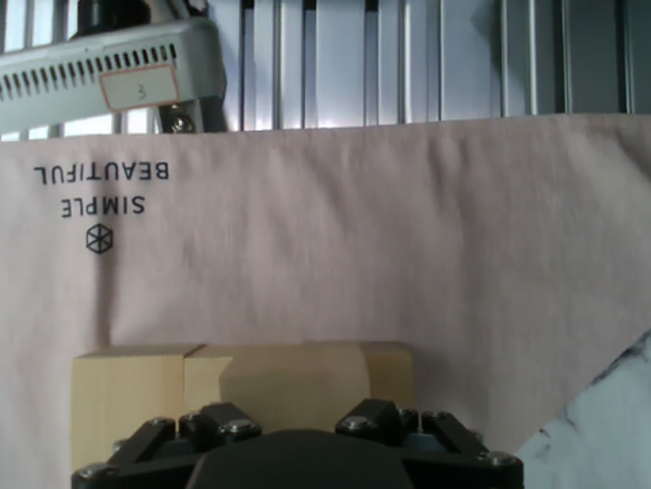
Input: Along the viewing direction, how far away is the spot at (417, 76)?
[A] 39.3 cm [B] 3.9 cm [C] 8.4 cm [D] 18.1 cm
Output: [A]
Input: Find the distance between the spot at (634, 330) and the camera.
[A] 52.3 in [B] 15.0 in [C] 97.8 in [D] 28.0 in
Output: [B]
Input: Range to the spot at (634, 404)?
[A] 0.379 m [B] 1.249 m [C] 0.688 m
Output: [A]
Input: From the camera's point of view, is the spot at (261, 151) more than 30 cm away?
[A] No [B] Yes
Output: [B]
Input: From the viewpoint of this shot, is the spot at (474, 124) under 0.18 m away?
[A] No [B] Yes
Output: [A]
